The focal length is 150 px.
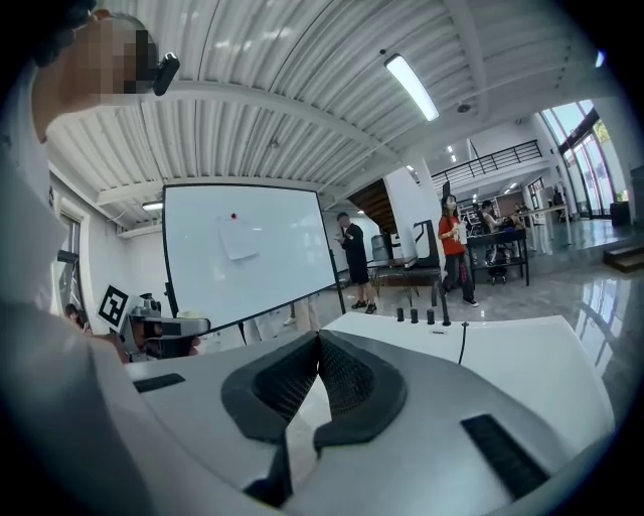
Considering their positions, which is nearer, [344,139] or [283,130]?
[283,130]

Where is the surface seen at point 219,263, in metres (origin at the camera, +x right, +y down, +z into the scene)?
(-0.578, 0.056, 0.807)

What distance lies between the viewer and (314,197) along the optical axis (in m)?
1.402

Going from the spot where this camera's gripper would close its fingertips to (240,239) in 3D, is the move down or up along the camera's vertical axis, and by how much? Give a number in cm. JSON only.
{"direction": "up", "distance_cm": 14.7}

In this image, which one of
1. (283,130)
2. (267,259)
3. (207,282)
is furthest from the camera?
(283,130)

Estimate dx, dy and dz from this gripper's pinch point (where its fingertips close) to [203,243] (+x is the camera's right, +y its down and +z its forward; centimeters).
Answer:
(-65.7, -11.5, 65.9)

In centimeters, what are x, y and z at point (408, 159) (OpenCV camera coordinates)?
(191.4, -200.3, 266.1)

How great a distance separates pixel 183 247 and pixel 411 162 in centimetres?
383.3

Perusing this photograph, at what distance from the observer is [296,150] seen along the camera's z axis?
7.497 ft

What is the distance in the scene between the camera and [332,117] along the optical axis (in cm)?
165.3

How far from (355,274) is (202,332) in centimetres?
244.9

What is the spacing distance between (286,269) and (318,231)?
18.78 inches

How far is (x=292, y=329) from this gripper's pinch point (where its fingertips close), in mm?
2751

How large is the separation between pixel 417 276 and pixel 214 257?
141.69 inches

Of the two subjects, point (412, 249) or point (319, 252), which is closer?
point (319, 252)

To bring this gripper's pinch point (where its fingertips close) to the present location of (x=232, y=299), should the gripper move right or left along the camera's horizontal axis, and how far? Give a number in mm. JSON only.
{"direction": "left", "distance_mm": 498}

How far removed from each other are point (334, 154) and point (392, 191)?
5.671 feet

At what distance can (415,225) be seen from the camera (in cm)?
328.1

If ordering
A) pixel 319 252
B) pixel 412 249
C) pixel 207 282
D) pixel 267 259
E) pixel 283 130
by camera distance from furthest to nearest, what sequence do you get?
1. pixel 412 249
2. pixel 283 130
3. pixel 319 252
4. pixel 267 259
5. pixel 207 282

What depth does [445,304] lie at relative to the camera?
2.292 feet

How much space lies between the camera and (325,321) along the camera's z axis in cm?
254.1

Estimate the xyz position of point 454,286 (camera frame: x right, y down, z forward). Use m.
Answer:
(2.525, 0.606, 2.237)

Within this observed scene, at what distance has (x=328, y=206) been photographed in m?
4.639

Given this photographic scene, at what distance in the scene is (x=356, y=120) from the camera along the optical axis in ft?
5.906

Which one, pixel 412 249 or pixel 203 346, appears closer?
pixel 203 346

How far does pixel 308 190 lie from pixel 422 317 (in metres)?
2.187

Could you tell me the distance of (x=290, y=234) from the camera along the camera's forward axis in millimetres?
1161
